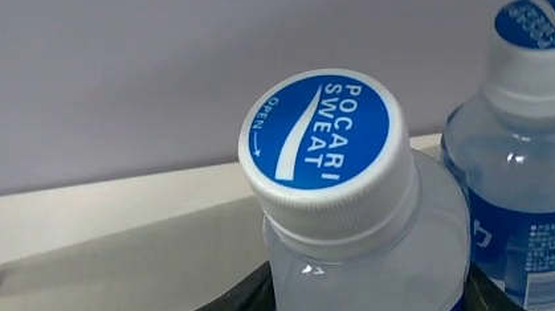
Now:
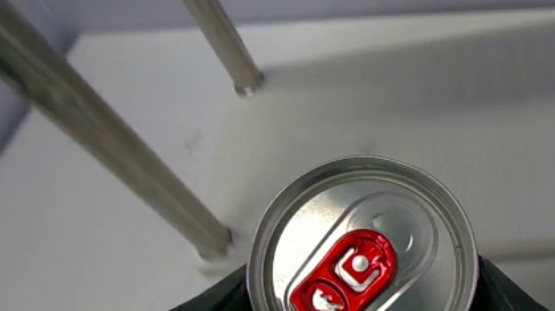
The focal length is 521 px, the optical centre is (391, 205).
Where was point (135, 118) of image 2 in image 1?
out of view
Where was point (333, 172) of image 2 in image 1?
moved
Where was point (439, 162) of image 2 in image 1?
out of view
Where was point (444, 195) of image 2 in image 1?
moved
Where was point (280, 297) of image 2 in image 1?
moved
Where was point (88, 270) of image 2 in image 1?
out of view
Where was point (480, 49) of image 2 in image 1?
[241, 220]
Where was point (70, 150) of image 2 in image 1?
out of view
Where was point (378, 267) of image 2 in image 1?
moved
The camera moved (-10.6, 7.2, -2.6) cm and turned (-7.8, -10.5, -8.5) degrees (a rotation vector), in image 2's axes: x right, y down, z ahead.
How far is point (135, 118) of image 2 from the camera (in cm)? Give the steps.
Same point in image 1: out of view, so can't triangulate
Estimated depth ≈ 55.2 cm
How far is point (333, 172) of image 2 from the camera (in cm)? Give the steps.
Same point in image 1: it moved, so can't triangulate
Estimated depth ≈ 12.5 cm
